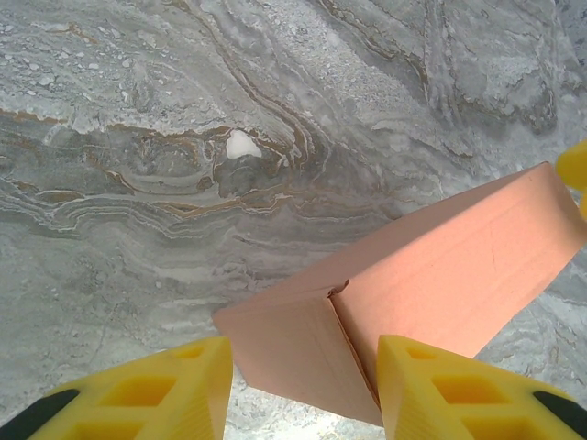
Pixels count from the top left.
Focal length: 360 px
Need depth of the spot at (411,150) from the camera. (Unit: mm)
It's roughly 285 millimetres from the lens.
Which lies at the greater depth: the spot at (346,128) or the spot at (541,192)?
The spot at (346,128), by depth.
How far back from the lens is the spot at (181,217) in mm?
Close to 181 millimetres.
